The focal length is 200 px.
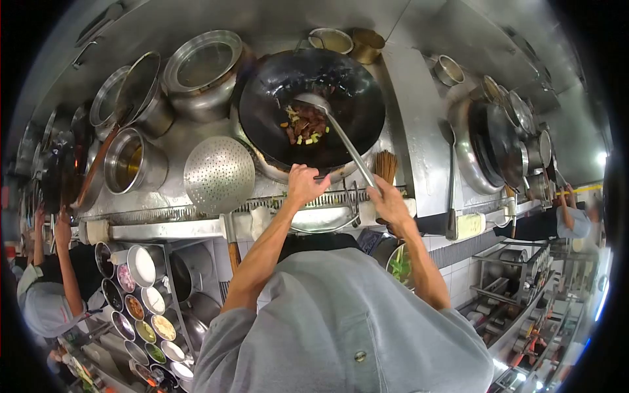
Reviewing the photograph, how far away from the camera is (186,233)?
0.596 metres

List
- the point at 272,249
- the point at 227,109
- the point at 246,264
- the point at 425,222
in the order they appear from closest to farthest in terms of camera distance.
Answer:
the point at 246,264
the point at 272,249
the point at 227,109
the point at 425,222

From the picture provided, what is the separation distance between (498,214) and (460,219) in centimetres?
34.8

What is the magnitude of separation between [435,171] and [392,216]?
473mm

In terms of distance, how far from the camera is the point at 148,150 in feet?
1.613

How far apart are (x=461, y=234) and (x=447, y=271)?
107.8 cm

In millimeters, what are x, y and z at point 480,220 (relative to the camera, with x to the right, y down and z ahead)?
(814, 93, 707)

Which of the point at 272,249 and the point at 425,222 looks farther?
the point at 425,222

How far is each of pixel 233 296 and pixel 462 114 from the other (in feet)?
3.652

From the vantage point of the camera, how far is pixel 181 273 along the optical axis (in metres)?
1.047

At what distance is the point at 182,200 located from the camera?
25.94 inches

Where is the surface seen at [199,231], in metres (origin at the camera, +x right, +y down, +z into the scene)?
(-0.371, 0.101, 0.591)

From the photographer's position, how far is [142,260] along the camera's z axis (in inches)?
19.42

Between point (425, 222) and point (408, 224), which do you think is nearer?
point (408, 224)

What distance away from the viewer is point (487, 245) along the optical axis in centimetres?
155.6

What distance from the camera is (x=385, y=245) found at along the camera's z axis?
1069 mm

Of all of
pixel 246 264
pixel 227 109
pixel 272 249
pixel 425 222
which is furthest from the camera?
pixel 425 222

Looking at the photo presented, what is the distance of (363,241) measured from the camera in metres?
1.247

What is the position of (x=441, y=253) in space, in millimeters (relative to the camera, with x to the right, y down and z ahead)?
(1202, 479, 1524)

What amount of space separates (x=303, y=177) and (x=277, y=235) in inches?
5.88

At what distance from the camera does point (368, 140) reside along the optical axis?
1.870 feet

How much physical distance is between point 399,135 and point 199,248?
1116 millimetres
